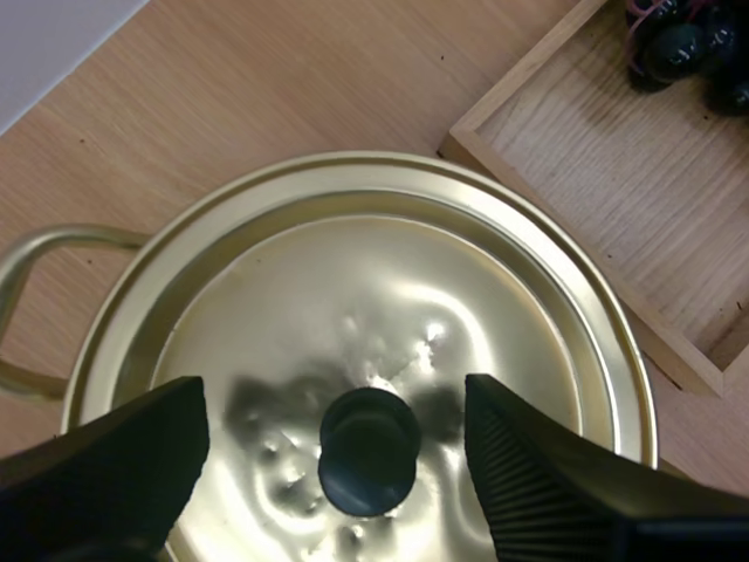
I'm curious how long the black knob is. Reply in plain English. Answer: I'd say 0.034 meters.
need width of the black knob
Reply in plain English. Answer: Roughly 0.023 meters.
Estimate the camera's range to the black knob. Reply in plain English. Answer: That's 0.105 meters.
